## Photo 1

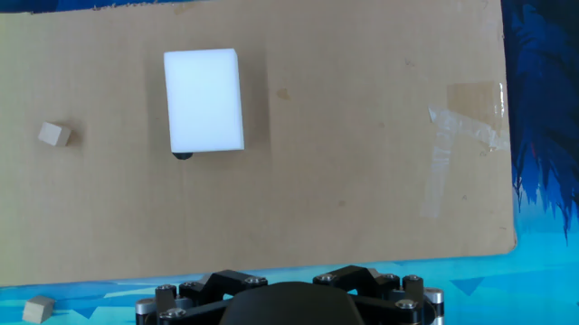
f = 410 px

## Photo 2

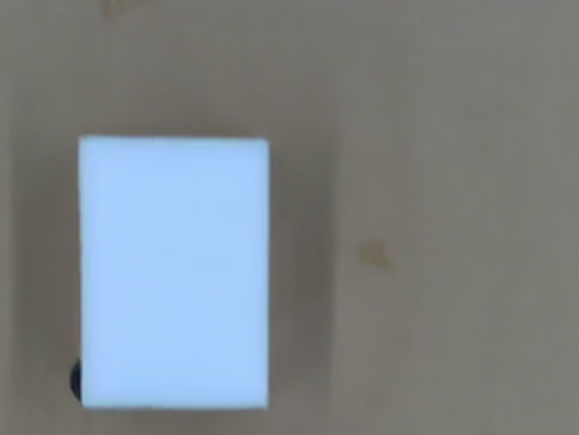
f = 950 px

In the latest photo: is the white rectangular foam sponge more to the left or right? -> left
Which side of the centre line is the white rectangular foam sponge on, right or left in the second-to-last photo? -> left
